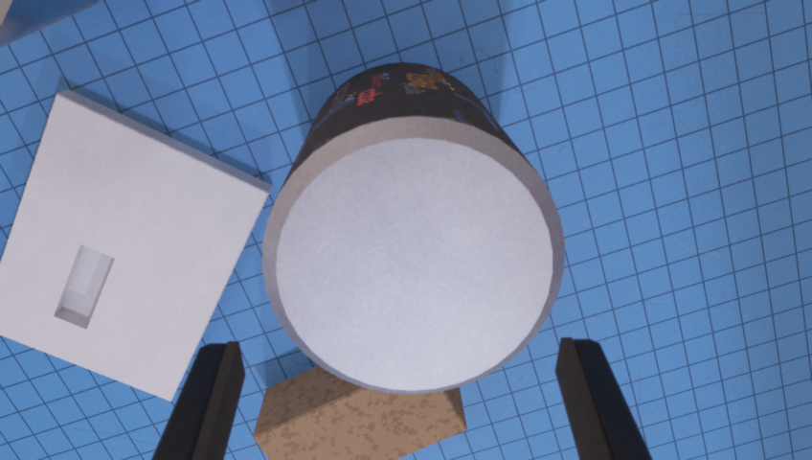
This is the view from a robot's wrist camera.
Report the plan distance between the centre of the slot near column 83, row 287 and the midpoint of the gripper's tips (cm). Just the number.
13.9

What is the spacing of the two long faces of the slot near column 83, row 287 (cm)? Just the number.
1.4

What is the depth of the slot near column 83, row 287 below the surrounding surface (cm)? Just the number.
0.6

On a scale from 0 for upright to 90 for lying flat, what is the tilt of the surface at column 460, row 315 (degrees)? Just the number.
90

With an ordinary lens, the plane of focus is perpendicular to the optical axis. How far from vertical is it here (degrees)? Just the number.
69

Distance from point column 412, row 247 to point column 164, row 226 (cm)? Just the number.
14.1

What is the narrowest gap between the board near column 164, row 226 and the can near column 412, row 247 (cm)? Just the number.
1.6

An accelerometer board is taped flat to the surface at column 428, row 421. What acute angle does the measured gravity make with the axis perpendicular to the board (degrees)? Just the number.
0

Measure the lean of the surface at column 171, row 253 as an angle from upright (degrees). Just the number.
90

